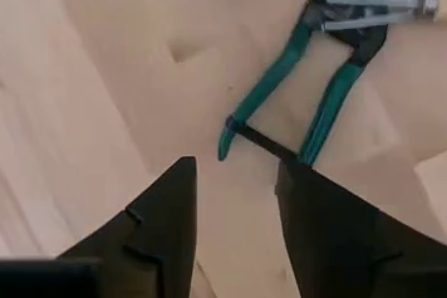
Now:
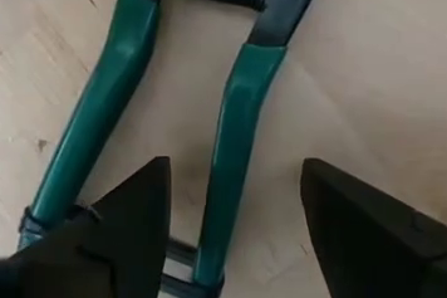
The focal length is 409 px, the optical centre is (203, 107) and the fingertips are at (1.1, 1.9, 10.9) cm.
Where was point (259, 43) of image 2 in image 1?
[353, 63]
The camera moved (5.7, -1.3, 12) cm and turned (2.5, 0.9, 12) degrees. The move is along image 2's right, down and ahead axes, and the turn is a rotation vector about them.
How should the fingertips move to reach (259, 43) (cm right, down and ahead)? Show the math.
Match in image 1: (353, 63)
Lens distortion: small
Corrected for the turn = (353, 63) rotated by (-2.5, -0.9, -12) degrees = (335, 52)
Parallax in x = 335 − 259 = 76 px
Pixels from centre = 335 − 203 = 132 px
Depth = (focal length × move right − pixels from centre × move ahead) / parallax = (409 × 5.7 − 132 × 12) / 76 = (2331.3 − 1584) / 76 = 747.3 / 76 = 9.8 cm
Right of the camera = (x − centre x) × depth / focal length = (259 − 203) × 9.8 / 409 = 1.3 cm
Down from the camera = (y − centre y) × depth / focal length = (43 − 107) × 9.8 / 409 = -1.5 cm
Offset = (right, down, depth) − fingertips = (1.3, -1.5, 9.8) − (1.1, 1.9, 10.9) = (0.2, -3.4, -1.1) cm
Between the fingers? no
